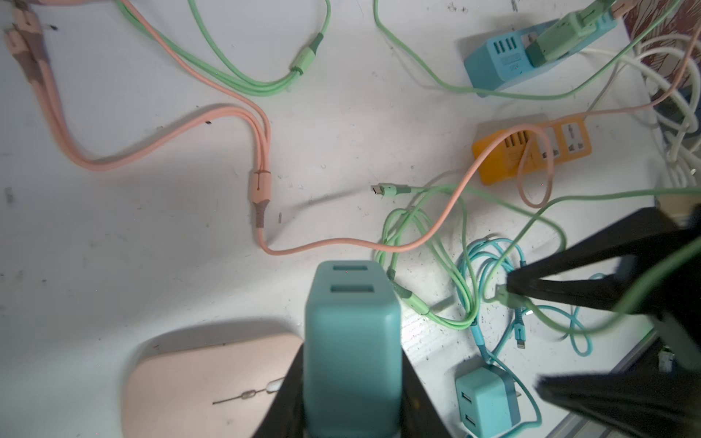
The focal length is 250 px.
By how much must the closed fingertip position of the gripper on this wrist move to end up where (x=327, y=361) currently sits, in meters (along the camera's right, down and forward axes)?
(-0.006, -0.015, -0.032)

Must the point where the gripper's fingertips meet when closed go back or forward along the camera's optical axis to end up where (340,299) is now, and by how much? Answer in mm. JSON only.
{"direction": "back", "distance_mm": 29}

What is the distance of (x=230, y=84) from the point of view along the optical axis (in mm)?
199

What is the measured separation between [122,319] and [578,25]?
454 mm

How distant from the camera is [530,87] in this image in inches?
12.98

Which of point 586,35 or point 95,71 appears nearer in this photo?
point 95,71

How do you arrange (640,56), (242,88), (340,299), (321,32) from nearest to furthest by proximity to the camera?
(340,299) < (242,88) < (321,32) < (640,56)

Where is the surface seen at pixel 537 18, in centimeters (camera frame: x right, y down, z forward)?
(27.4, -26.7, 35.7)

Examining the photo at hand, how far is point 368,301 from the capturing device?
0.215ft

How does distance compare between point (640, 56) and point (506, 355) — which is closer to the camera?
point (506, 355)

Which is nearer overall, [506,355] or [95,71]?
[95,71]

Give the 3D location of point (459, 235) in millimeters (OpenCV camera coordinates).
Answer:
(115, 21, 257)

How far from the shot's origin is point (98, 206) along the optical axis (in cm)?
16.0

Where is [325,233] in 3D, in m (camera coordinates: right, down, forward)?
(-0.020, 0.016, 0.209)

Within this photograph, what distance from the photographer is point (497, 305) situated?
0.865 ft

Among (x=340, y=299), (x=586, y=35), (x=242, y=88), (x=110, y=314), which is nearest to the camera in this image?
(x=340, y=299)

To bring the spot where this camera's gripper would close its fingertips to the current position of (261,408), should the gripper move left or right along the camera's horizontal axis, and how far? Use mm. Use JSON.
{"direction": "left", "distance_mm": 55}

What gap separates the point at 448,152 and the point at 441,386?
0.217 m

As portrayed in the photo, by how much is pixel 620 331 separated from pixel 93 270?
0.558m

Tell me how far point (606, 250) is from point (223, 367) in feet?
0.755

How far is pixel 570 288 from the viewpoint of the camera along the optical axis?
0.157 m

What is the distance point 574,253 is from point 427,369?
5.95 inches

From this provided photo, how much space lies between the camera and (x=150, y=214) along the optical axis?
0.170 m

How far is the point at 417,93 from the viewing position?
263 millimetres

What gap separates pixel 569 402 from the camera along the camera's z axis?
0.109 m

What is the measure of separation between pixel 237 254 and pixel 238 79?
5.22 inches

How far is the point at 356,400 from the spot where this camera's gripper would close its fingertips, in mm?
32
